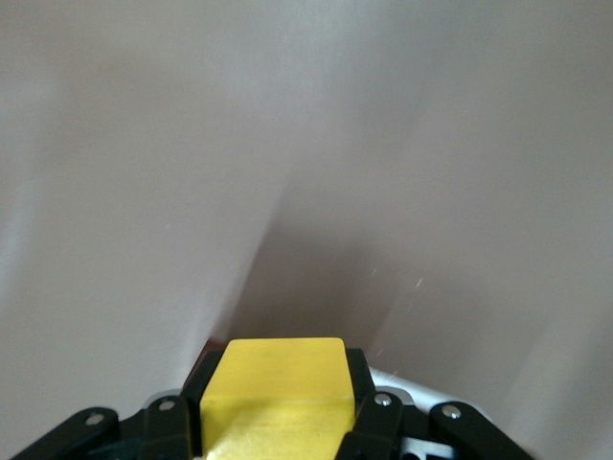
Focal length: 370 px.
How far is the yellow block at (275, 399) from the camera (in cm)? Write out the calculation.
True size ~ 4.6 cm
Edges: (201, 399), (353, 399)
Size in the image = 353 - 201 = 152 px
Distance from the camera = focal length * true size / size in the image = 370 * 4.6 / 152 = 11.2 cm
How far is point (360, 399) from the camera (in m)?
0.119
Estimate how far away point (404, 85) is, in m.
0.384
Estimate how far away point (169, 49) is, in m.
0.373
